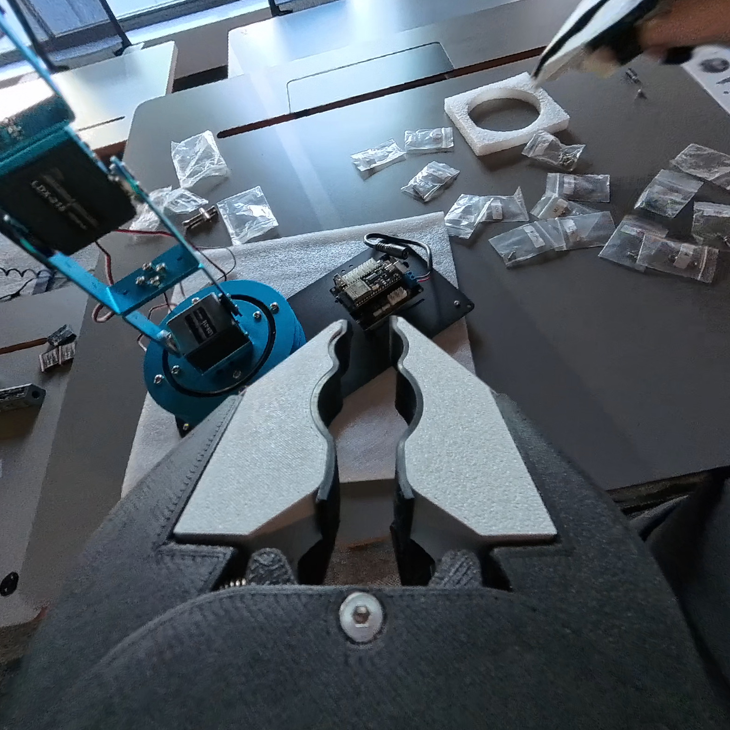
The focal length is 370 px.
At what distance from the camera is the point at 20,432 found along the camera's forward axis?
80.7 centimetres

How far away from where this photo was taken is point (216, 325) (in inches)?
10.25

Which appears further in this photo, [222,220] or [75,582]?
[222,220]

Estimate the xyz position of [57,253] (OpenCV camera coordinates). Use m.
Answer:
(-0.157, -0.058, 0.195)

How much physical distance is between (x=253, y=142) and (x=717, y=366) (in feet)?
2.00

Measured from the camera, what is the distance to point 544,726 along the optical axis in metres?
0.04

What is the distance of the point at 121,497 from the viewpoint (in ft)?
1.09

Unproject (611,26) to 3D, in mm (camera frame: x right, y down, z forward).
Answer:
(231, -317, 335)

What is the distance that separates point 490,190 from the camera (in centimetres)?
42.4

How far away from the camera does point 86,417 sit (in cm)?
37.6

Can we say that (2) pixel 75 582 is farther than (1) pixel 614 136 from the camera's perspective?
No

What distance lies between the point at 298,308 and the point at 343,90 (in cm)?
41.6

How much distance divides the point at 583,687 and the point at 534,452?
4.1cm

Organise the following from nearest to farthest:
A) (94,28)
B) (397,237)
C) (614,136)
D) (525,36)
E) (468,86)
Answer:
(397,237) → (614,136) → (468,86) → (525,36) → (94,28)

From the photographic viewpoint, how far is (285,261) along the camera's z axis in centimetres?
42.1

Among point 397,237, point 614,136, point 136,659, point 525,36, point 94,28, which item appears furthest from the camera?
point 94,28

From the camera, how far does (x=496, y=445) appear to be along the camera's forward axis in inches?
3.15

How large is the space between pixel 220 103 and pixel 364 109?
9.98 inches

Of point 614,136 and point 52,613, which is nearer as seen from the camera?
point 52,613

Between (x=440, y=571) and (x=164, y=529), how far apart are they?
0.156ft

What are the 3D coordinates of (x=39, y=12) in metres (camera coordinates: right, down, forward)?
(-1.600, -1.748, 1.839)

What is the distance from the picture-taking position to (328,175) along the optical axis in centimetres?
48.3

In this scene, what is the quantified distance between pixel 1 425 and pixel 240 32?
1.83 metres
